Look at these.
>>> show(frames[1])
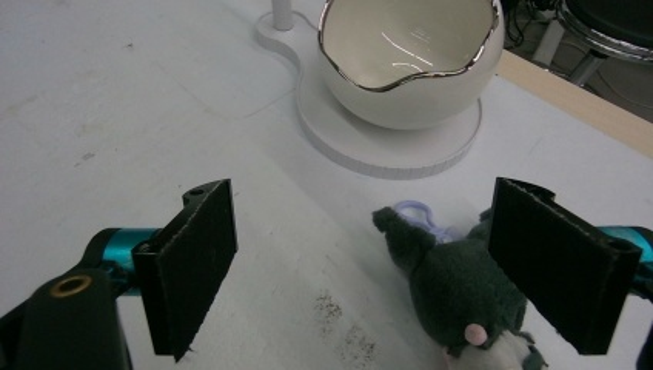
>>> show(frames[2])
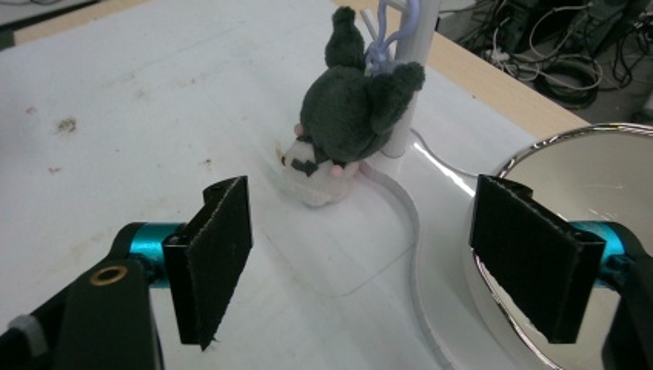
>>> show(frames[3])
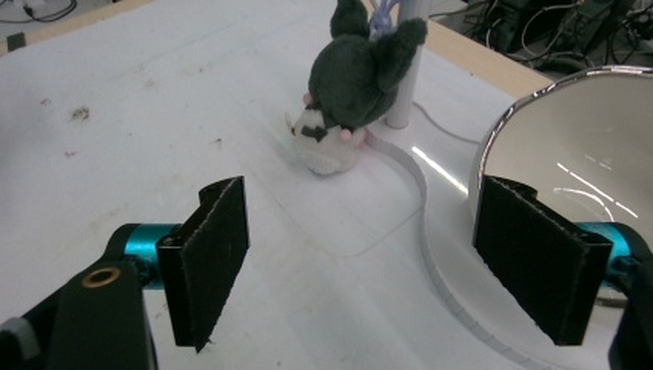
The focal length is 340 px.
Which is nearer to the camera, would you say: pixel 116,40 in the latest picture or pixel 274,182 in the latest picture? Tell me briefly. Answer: Pretty sure it's pixel 274,182 in the latest picture.
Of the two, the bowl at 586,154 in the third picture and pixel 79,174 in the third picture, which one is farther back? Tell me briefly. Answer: Pixel 79,174 in the third picture sits farther back.
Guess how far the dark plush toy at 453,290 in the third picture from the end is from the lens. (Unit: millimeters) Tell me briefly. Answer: Somewhere near 173 mm.
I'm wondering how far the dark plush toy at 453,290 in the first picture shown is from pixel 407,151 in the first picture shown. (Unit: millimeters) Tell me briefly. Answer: Close to 125 mm.
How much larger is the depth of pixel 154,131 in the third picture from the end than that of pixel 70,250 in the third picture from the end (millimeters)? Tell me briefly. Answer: About 61 mm further away.
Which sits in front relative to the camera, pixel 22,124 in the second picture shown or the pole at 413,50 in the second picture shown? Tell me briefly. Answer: The pole at 413,50 in the second picture shown is the nearer one.
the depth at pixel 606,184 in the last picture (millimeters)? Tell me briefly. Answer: Looks like 209 mm.
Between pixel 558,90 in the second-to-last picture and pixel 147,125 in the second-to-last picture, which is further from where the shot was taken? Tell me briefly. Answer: Pixel 558,90 in the second-to-last picture is further away.
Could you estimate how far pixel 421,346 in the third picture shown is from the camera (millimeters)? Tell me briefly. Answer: That's 199 mm.
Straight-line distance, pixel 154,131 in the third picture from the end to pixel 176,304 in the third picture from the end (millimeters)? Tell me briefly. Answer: 253 mm
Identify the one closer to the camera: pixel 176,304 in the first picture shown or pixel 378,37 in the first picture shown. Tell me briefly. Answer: Closer: pixel 176,304 in the first picture shown
